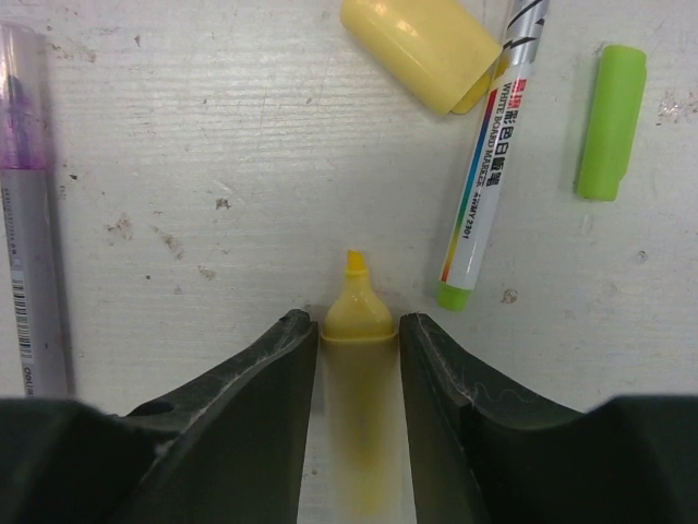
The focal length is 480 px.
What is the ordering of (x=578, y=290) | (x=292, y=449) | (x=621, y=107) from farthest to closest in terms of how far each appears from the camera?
(x=578, y=290) → (x=621, y=107) → (x=292, y=449)

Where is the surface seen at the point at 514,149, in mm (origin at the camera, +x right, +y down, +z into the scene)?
(50, -34, 140)

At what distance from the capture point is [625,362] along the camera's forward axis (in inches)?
6.06

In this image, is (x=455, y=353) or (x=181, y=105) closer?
(x=455, y=353)

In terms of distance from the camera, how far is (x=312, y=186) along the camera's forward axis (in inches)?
5.67

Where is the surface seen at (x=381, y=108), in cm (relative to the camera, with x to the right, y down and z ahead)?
(1.0, -4.5, 13.9)

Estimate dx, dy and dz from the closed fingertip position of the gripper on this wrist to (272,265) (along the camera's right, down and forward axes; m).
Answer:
(-0.027, -0.017, 0.000)

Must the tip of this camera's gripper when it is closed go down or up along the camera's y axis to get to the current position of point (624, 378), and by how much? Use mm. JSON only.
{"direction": "down", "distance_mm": 21}

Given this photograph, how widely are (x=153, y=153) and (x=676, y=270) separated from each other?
167 millimetres

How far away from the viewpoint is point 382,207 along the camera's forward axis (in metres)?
0.145

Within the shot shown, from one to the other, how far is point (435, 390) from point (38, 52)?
0.472 feet

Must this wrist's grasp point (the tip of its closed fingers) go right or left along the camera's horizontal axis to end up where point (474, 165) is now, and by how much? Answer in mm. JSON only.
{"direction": "right", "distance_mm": 34}

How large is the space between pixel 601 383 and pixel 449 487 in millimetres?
114

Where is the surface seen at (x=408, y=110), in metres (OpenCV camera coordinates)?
(0.018, -0.045, 0.139)

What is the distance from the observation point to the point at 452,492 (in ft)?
0.216

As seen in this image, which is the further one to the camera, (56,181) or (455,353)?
(56,181)

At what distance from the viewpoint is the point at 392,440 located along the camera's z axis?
153 mm

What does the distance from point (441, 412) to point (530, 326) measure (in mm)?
88

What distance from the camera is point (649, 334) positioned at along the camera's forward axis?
5.96 inches

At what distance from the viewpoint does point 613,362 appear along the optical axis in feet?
0.505

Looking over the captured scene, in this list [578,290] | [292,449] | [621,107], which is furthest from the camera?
[578,290]

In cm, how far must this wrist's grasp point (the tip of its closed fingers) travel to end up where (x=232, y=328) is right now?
4.1

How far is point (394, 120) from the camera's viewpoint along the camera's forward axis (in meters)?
0.139

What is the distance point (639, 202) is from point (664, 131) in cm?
2.2

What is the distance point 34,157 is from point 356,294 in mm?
99

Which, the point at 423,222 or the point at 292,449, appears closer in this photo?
the point at 292,449

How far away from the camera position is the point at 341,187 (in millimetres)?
144
